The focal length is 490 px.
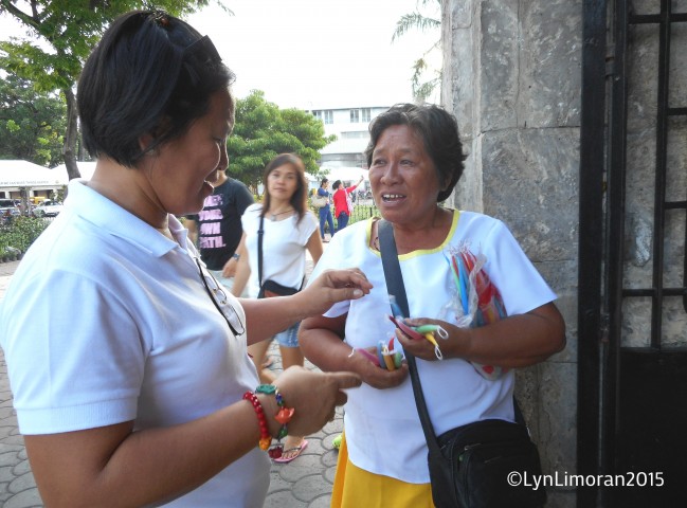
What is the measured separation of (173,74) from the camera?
1.06m

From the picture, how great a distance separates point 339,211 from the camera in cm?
1505

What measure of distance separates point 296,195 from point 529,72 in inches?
88.0

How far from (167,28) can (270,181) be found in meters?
3.01

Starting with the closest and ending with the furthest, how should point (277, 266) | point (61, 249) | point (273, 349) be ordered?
point (61, 249) → point (277, 266) → point (273, 349)

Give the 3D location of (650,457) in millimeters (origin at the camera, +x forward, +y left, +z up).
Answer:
(2404, -1497, -994)

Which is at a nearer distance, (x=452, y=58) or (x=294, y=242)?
(x=452, y=58)

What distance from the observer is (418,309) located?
174 centimetres

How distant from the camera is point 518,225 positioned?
238cm

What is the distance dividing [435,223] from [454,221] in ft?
0.26

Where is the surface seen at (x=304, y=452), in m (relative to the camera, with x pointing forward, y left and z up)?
(3.67, 0.29, -1.48)

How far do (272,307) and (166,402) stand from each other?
2.36ft

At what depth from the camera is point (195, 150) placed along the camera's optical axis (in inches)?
44.5

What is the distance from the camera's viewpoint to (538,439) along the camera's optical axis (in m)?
2.47

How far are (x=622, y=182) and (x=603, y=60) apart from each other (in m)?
0.55

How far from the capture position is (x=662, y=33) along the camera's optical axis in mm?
2129

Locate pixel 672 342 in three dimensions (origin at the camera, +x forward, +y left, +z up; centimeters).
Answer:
(233, -156, -42)

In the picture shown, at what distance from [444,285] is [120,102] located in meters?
1.16

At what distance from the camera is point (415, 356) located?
1660 millimetres

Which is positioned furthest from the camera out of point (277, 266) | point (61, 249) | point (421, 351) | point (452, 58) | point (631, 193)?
point (277, 266)

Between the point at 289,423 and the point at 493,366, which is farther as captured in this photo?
the point at 493,366

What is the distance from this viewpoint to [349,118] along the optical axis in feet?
215

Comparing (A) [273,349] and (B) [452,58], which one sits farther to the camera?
(A) [273,349]
